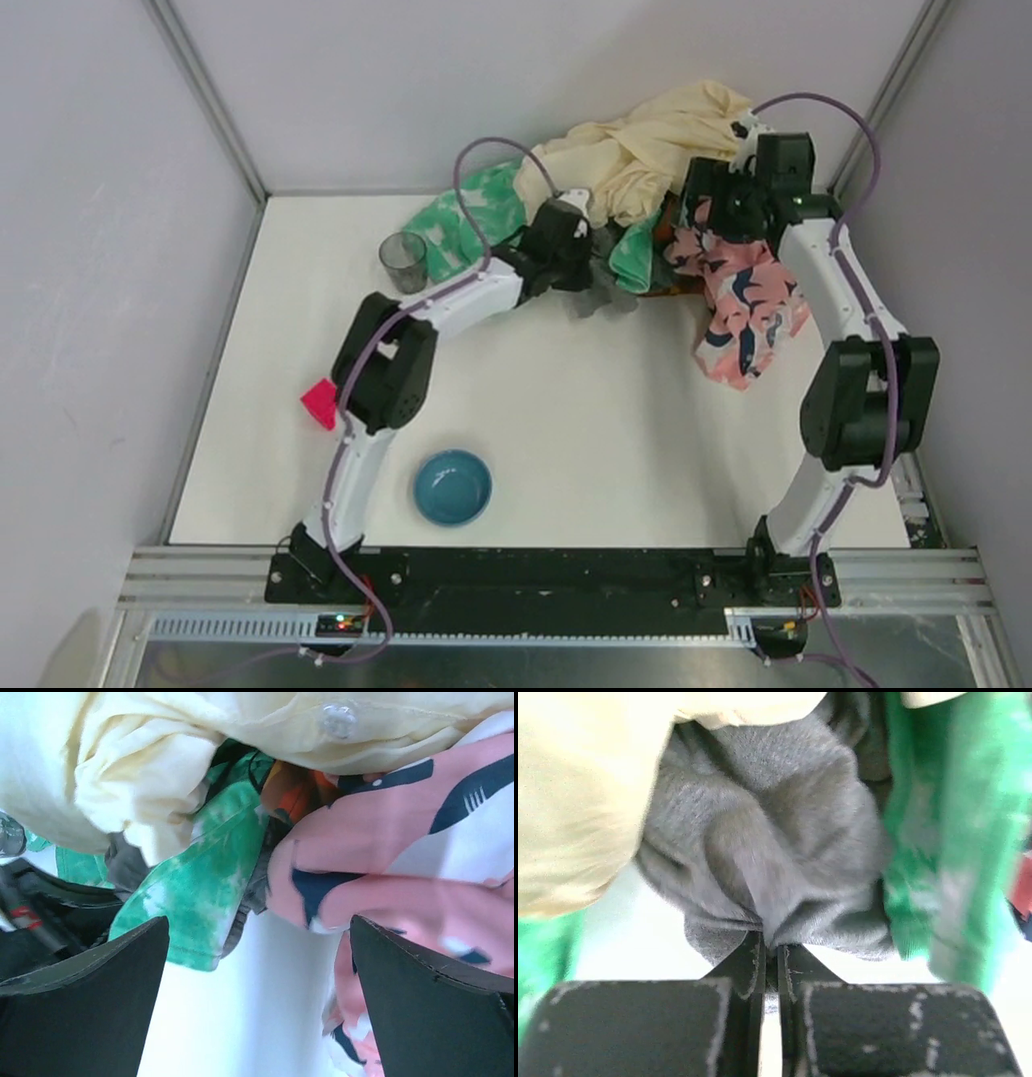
How far off is the grey cloth at <768, 836> from whoever took this picture? Give it in centimetres.

11.3 cm

how far away is the spot at pixel <835, 894> from the camera in this shot
Give it in centimetres.

11.7 cm

What's the camera's distance to the spot at pixel <837, 876>? Give it in centimetres.

11.9 cm

Please verify whether the lens is less than 5.1 cm from the spot at pixel <595, 717>.

no

What distance is the spot at pixel <552, 755> from the camera at? Give it in centimetres.

8.8 cm

I'd like to know which is nearer the camera: the spot at pixel <565, 718> or the spot at pixel <673, 921>.

the spot at pixel <565, 718>

Quick one: depth of the spot at pixel <826, 827>? Give it in centimetres.

11.7 cm

